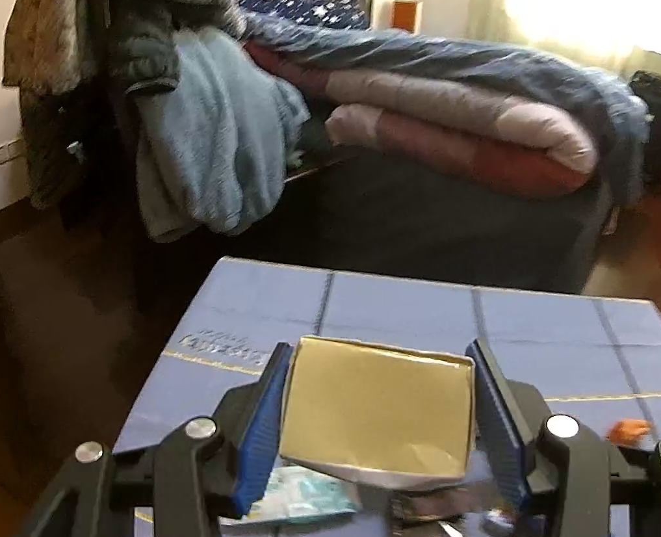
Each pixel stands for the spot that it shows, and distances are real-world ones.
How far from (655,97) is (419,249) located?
94.14 inches

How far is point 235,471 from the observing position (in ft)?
0.225

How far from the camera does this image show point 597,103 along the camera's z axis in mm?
485

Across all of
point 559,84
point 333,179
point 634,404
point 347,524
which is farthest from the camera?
point 333,179

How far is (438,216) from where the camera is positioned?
0.744 metres

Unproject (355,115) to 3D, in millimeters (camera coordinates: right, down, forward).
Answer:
(47, -317, 787)

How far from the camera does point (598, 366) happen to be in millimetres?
335

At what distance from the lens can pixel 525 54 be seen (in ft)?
1.891

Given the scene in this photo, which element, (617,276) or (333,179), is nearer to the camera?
(333,179)

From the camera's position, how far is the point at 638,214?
1.695 metres

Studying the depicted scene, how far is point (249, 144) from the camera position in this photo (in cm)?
66.7

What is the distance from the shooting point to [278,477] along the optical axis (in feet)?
0.827

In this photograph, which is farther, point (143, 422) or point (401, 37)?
point (401, 37)

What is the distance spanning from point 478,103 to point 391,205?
0.925ft

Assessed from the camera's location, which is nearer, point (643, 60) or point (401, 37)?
point (401, 37)

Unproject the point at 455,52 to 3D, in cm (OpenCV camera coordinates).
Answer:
(22.3, -40.4, 64.1)

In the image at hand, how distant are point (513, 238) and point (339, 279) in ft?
1.242

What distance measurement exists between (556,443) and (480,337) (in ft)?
1.106

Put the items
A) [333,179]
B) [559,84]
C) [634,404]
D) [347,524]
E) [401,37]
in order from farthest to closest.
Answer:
[333,179] > [401,37] > [559,84] > [634,404] > [347,524]

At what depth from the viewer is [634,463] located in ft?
0.184

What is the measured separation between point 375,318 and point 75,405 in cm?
97.5

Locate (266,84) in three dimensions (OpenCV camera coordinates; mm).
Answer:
(-133, -352, 710)

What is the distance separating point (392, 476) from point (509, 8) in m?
3.445
